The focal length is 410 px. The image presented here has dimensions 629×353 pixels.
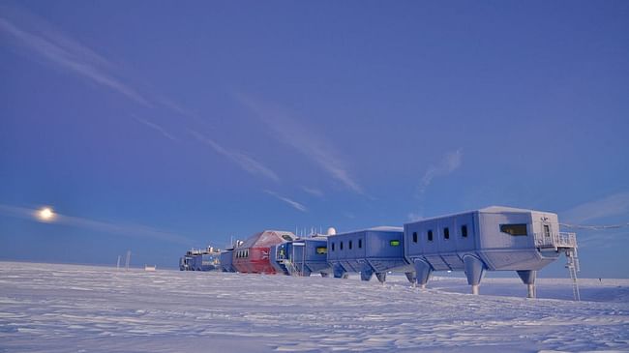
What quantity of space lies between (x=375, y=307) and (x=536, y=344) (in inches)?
337

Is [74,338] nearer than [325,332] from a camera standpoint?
Yes

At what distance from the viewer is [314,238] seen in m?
65.9

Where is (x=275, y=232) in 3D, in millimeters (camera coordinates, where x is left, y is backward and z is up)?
(7149, -74688, -10238)

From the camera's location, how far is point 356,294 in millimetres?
21078

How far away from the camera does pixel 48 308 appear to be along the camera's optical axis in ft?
34.8

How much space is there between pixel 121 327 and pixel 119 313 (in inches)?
86.4

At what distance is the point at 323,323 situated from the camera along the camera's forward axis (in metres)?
10.1

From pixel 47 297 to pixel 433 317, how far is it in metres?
12.0

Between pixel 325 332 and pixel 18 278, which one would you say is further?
pixel 18 278

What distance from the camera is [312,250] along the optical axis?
207 ft

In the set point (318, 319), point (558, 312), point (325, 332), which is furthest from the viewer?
point (558, 312)

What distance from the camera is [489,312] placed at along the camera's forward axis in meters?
14.5

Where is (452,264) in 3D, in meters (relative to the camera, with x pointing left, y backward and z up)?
(-13.81, -41.00, -8.82)

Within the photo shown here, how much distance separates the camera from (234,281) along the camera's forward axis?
25578 mm

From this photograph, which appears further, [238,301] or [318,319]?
[238,301]

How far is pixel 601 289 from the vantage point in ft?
201

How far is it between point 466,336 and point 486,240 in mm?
30922

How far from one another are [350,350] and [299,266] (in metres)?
57.9

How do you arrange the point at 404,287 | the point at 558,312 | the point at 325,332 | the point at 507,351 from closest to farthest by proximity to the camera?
the point at 507,351, the point at 325,332, the point at 558,312, the point at 404,287

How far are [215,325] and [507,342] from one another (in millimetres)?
6083

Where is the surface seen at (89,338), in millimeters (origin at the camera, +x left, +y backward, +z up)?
(3864, -7031, -2775)

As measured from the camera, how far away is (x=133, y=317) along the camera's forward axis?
32.0ft
